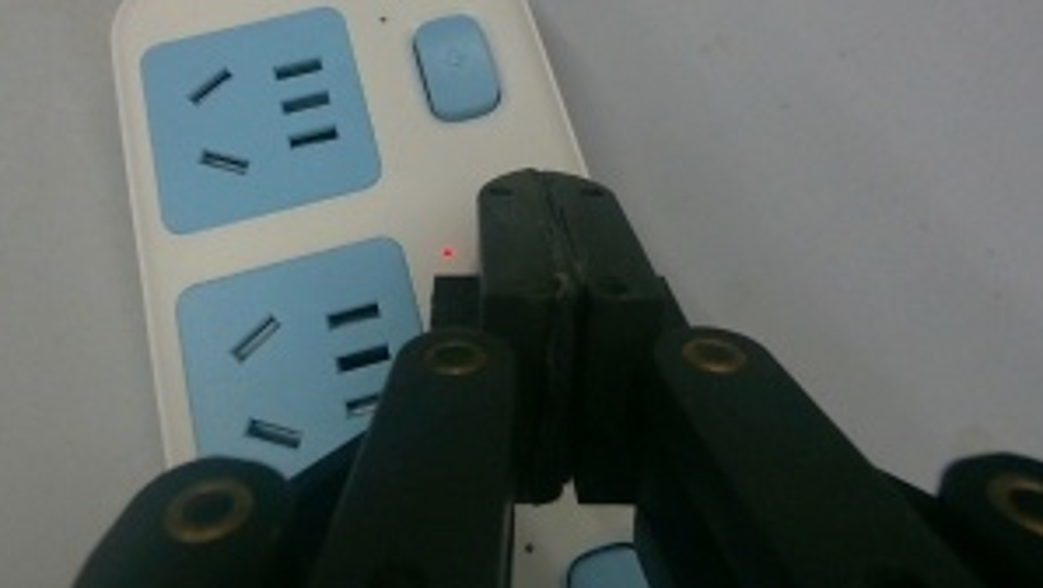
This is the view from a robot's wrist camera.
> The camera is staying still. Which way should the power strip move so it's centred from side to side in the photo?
Right
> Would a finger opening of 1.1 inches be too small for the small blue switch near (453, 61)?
Nope
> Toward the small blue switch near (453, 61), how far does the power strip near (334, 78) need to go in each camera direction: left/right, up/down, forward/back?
Right 0.8 inches, up 0.1 inches, back 0.0 inches
